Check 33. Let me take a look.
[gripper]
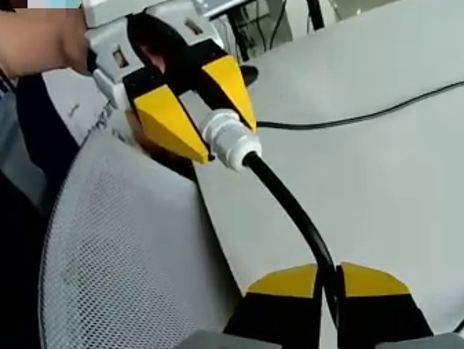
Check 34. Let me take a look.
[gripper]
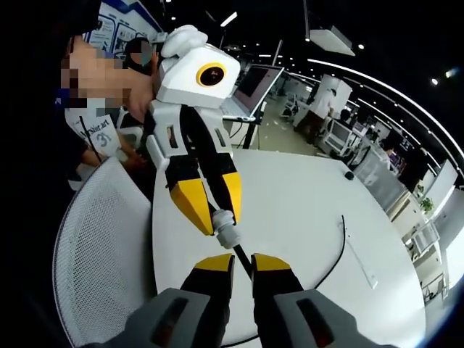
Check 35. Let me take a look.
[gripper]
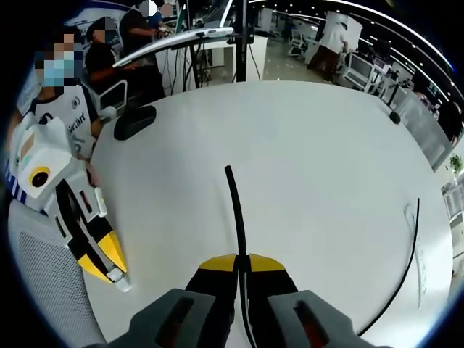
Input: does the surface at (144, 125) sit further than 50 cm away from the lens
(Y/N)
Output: N
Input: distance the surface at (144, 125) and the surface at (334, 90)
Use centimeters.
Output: 55.1 cm
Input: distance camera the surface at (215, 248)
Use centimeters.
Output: 15.0 cm
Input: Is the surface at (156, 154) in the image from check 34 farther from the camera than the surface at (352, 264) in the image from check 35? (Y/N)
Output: N
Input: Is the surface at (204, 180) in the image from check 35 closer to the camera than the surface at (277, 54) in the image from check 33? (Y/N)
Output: Y
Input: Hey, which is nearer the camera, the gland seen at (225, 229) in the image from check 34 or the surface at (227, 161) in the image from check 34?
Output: The gland seen at (225, 229) in the image from check 34
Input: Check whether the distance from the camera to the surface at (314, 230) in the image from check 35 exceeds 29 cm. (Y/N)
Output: N
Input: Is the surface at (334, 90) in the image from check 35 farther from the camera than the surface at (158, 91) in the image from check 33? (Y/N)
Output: Y
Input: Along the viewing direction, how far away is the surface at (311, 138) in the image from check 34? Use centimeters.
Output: 321.0 cm
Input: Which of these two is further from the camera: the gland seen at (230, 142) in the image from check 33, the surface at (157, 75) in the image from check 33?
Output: The surface at (157, 75) in the image from check 33
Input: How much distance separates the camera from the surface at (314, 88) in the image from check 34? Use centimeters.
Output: 405.1 cm
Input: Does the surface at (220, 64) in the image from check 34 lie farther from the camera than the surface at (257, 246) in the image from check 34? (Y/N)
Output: N
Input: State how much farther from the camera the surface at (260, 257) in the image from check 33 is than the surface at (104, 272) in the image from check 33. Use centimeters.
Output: 6.0 cm
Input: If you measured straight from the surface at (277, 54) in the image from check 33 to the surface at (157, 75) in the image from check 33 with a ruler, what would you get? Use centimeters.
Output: 49.7 cm
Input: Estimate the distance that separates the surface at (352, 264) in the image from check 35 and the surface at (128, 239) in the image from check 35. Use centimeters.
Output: 28.6 cm
